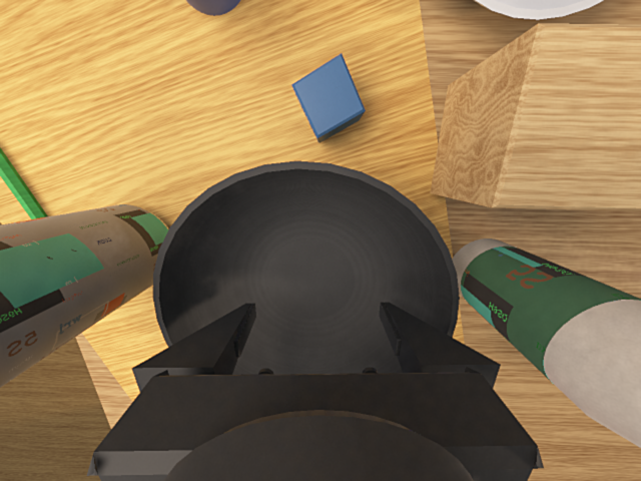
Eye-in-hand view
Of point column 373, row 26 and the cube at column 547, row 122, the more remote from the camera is point column 373, row 26.
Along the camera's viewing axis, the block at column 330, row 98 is 3.9 inches out.
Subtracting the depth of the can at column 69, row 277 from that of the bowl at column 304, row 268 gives 2.4 inches.
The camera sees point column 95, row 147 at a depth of 5.2 inches.
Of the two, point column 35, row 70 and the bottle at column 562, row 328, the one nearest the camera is the bottle at column 562, row 328.
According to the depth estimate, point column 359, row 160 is 5.1 inches from the camera.
